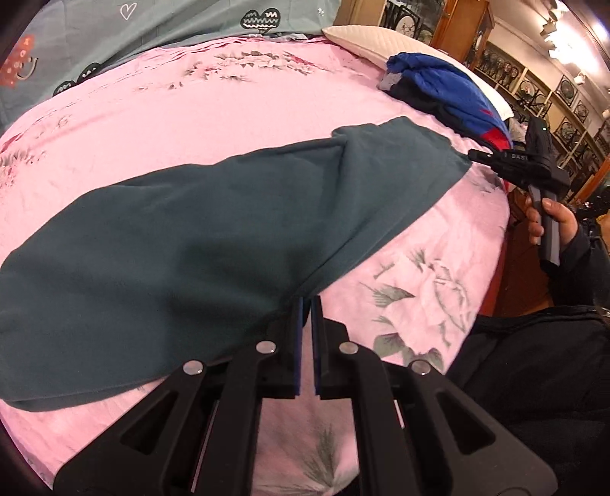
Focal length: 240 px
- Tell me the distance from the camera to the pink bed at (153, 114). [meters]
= 0.236
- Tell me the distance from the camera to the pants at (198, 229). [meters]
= 0.149
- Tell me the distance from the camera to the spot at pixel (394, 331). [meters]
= 0.134
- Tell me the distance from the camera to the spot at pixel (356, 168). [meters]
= 0.209
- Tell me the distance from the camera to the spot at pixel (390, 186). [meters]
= 0.213
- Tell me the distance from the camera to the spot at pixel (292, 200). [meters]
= 0.180
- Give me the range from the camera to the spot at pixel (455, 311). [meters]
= 0.147
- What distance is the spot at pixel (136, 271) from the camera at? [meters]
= 0.122
